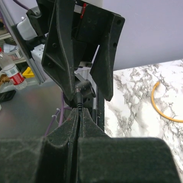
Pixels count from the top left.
**Question:** depth from camera for the point at (68, 60)
Report lengths in cm. Digits only.
**Answer:** 17.9

**Question:** How far away does the plug at (79, 100) sit from the point where this was shot? Report lengths in cm. Digits only.
**Answer:** 15.7

**Question:** Tell me how far into the scene the point at (86, 128) sits, measured from the camera. Report lengths in cm. Digits only.
**Answer:** 9.3

**Question:** Distance of the point at (43, 93) from camera < 200 cm? Return a boolean.
**Answer:** True

**Question:** The point at (156, 71) and the point at (144, 135): which of them is farther from the lens?
**Answer:** point at (156, 71)

